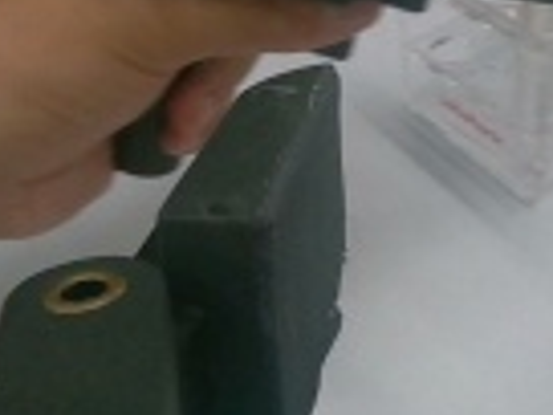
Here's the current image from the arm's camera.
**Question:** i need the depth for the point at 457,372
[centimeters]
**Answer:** 28.3 cm or so.

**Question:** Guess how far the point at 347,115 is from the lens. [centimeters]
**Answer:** Around 37.8 cm.

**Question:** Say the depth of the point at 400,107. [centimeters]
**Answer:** Around 37.6 cm.

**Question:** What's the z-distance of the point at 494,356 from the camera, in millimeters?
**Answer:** Looks like 284 mm.

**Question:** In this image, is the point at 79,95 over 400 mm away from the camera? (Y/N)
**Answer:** N

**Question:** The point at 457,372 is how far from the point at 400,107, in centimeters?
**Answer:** About 13.3 cm.

